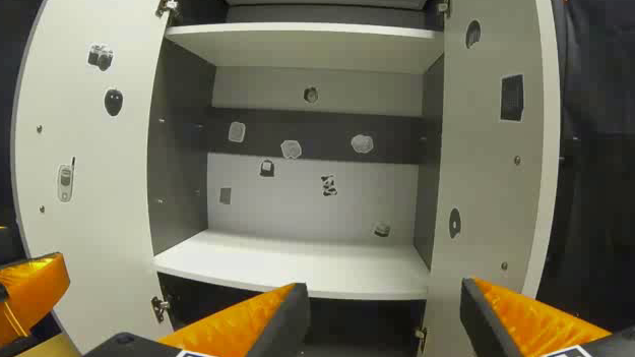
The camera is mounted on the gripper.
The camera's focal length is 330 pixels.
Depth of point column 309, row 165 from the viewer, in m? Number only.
0.750
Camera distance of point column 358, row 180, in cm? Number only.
74.0
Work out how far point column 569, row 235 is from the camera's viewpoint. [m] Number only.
0.874
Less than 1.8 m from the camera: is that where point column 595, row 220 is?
Yes
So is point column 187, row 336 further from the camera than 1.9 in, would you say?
Yes
